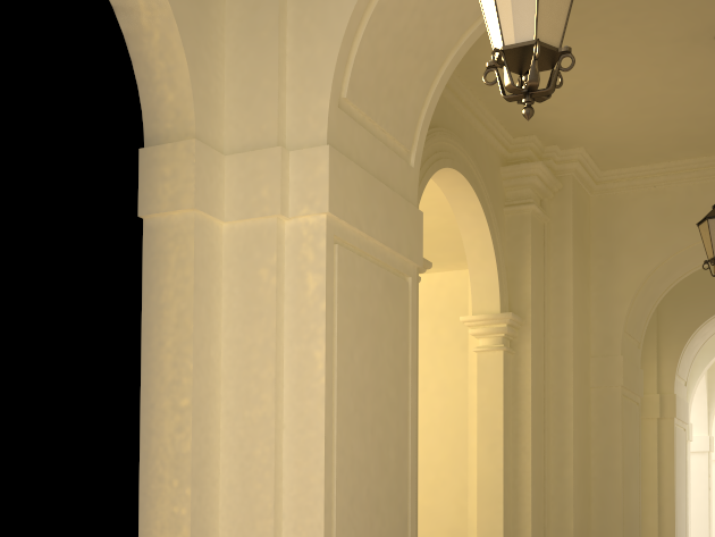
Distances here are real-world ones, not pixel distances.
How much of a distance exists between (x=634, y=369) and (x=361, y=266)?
8.84 m

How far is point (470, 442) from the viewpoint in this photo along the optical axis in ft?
41.7

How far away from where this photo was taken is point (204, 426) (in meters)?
6.19

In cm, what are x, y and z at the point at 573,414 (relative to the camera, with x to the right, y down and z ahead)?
(287, 190, 1299)

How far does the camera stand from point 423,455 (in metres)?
19.7

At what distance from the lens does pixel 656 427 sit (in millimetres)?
17626

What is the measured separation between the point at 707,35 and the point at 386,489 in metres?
6.39

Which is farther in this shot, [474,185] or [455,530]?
[455,530]

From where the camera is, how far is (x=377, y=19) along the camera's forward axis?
22.7ft

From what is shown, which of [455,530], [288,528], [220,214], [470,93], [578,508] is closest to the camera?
[288,528]

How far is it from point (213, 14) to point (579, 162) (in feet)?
25.7

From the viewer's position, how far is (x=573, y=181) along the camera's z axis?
13803mm

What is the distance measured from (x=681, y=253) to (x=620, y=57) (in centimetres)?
396

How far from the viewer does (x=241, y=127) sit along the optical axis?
6.76m

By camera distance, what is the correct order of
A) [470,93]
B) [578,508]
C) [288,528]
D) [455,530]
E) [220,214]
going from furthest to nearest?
[455,530], [578,508], [470,93], [220,214], [288,528]

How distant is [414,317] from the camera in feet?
24.7

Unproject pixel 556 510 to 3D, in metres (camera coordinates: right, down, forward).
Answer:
(2.64, 3.15, 12.75)

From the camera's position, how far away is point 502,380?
1235cm

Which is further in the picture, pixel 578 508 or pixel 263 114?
pixel 578 508

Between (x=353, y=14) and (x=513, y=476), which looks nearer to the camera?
(x=353, y=14)

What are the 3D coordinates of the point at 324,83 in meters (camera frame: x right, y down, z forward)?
(-0.20, -1.13, 6.66)

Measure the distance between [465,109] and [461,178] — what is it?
842 millimetres

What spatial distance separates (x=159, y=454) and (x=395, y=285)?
2136 mm
